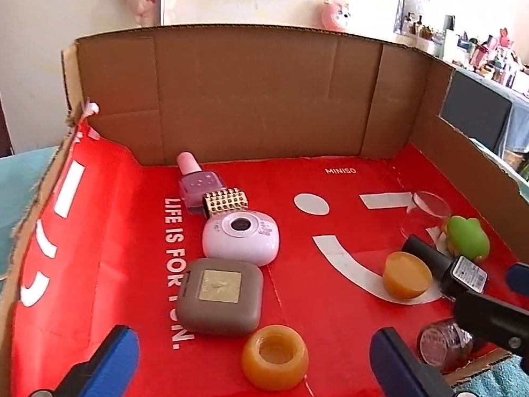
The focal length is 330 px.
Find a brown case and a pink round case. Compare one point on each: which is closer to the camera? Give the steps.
Brown case: pixel (222, 294), depth: about 18.6 cm
Pink round case: pixel (241, 238), depth: about 21.2 cm
Comparison: 18.6 < 21.2
Closer to the camera: brown case
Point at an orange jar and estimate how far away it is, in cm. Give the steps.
Location: (276, 356)
Edge pixels: (241, 358), (308, 358)
Size in the image = 308 - 241 = 67 px
True size: about 3.5 cm
Distance = focal length * true size / size in the image = 330 * 3.5 / 67 = 17.2 cm
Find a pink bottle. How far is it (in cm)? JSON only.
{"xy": [193, 178], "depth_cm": 26.9}
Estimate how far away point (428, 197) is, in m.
0.260
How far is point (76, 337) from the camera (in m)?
0.155
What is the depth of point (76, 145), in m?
0.233
